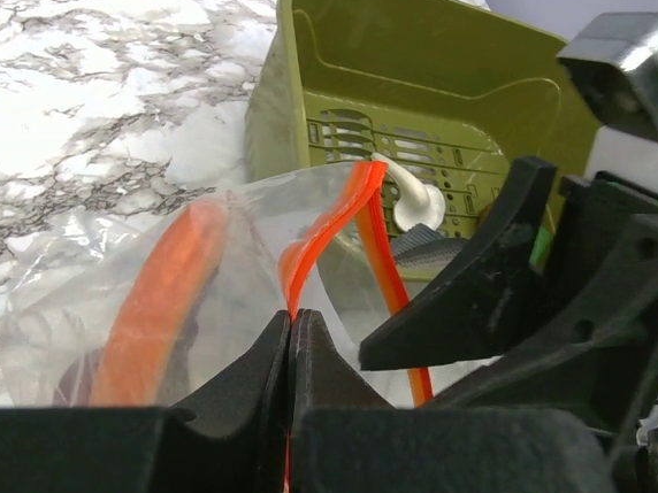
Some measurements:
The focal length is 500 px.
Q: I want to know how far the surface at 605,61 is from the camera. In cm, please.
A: 17.0 cm
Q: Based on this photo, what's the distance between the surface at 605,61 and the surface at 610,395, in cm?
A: 11.5 cm
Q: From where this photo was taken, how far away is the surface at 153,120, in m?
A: 0.474 m
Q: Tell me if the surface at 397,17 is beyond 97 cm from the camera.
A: no
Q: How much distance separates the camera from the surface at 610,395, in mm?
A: 174 mm
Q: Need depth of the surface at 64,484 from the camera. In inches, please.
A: 1.2 in
